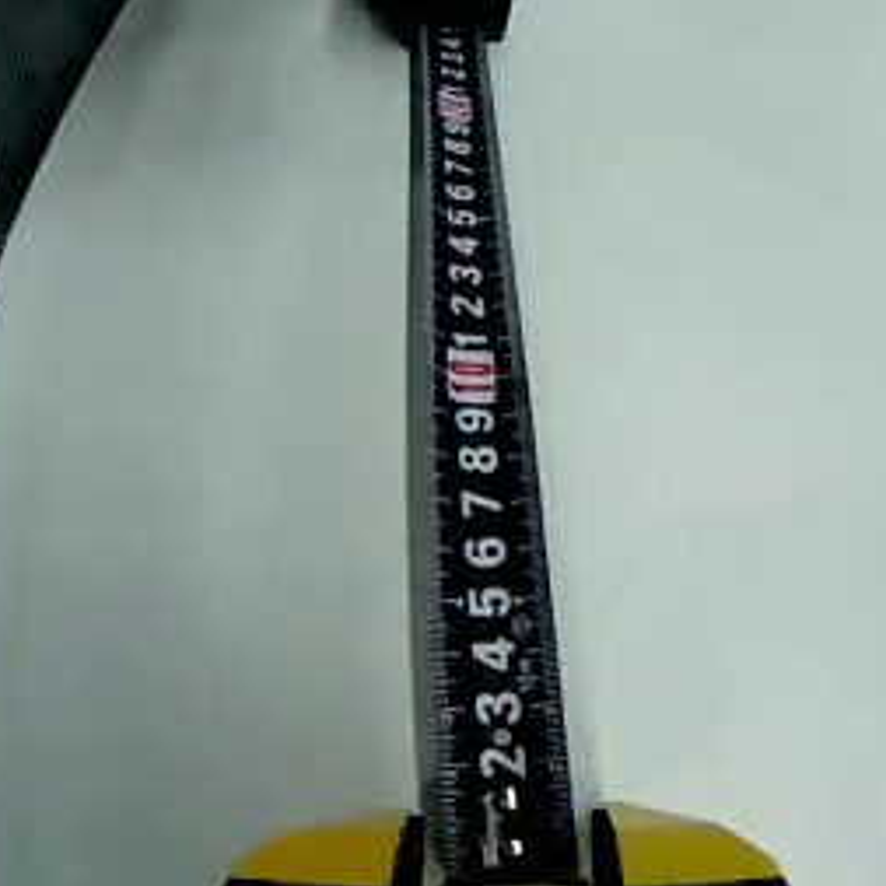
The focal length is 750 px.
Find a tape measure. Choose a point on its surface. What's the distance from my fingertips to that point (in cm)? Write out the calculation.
Where the fingertips would meet: at (506, 804), depth ≈ 12.5 cm
Tape measure: at (506, 828), depth ≈ 11.4 cm
Ahead = object depth - fingertip depth = 11.4 - 12.5 = -1.1 cm
Right of the fingertips ≈ 0.0 cm
Down from the fingertips ≈ -0.1 cm
Total distance = sqrt(ahead^2 + right^2 + down^2) = sqrt((-1.1)^2 + 0.0^2 + (-0.1)^2) = 1.1 cm
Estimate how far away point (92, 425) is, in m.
0.172
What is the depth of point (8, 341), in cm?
18.7
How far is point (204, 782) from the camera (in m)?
0.134
